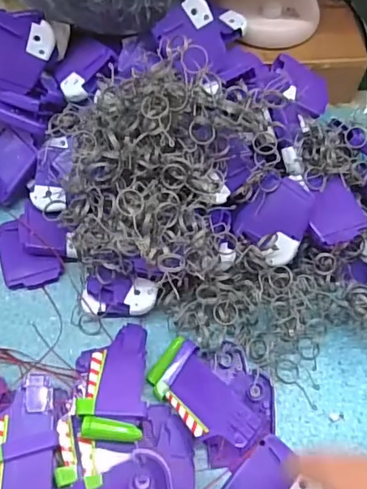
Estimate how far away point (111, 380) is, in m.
0.341
